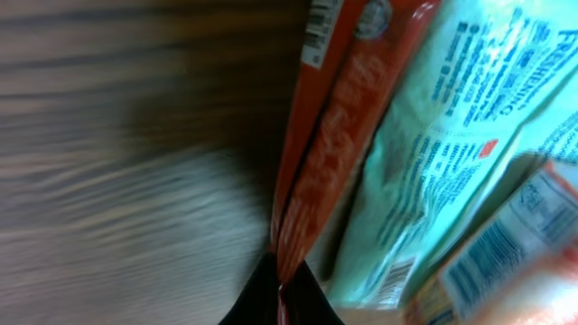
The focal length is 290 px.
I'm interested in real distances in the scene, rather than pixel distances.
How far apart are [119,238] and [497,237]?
0.439 ft

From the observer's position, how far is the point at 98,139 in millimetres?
84

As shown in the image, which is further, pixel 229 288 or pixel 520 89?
pixel 229 288

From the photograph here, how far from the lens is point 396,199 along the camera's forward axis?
0.09m

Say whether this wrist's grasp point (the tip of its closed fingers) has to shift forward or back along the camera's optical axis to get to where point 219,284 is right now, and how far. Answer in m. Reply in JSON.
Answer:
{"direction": "forward", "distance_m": 0.025}

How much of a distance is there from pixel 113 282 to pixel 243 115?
0.08 meters

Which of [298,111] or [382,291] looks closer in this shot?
[298,111]

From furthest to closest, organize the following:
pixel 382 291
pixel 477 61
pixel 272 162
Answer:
pixel 382 291 → pixel 272 162 → pixel 477 61

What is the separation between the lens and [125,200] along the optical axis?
9.4 centimetres

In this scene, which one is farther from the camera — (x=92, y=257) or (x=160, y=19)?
(x=92, y=257)

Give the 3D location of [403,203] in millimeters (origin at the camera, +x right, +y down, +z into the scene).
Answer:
(37, 13, 92)

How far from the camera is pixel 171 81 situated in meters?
0.08

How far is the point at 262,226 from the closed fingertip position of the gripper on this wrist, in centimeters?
1.9

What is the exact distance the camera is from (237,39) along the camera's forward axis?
0.08 m

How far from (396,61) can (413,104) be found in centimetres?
1.4

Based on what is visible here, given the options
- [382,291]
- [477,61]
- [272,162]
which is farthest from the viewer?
[382,291]

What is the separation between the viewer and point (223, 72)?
80 mm

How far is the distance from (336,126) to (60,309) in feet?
0.42

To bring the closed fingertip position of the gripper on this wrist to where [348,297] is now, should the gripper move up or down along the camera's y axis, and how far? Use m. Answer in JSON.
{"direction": "down", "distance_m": 0.023}

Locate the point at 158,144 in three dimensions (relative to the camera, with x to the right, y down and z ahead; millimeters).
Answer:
(-38, -5, 87)

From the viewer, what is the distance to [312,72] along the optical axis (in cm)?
7.6

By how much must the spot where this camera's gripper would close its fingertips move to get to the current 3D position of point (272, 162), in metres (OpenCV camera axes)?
(-0.004, -0.034, 0.000)

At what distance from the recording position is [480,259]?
0.11 meters

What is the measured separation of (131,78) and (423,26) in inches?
2.90

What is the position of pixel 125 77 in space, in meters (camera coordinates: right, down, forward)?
(-0.042, -0.022, 0.077)

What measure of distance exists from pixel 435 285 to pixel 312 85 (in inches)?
3.98

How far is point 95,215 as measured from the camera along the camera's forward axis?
95 millimetres
